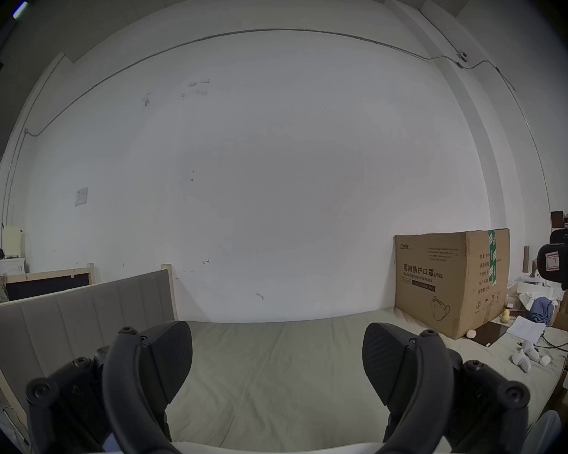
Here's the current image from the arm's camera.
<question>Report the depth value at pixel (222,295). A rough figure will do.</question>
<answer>Estimated at 113 cm.</answer>
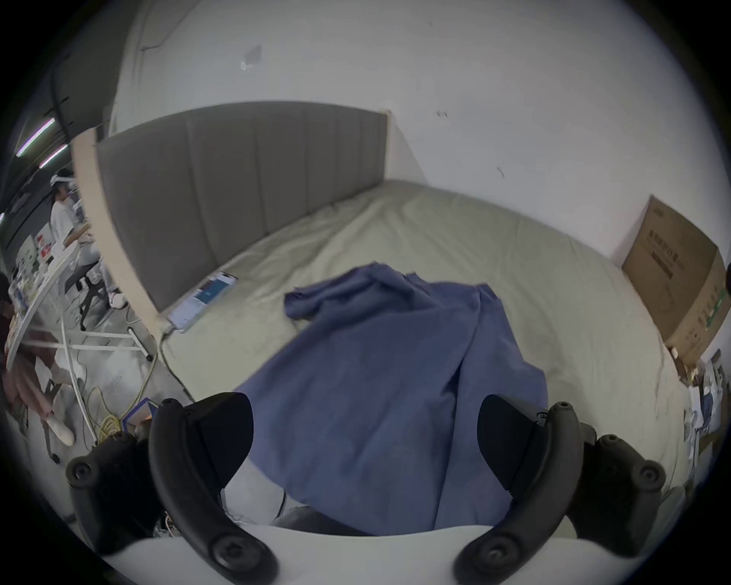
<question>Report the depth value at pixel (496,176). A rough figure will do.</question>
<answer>Estimated at 84 cm.</answer>
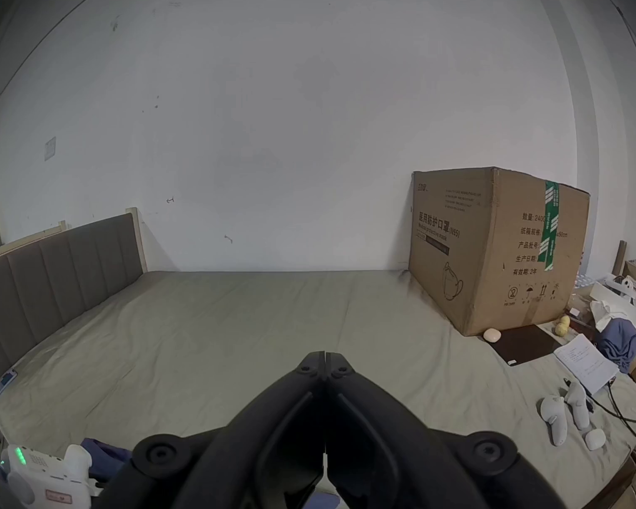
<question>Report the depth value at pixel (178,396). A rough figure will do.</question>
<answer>Estimated at 41 cm.</answer>
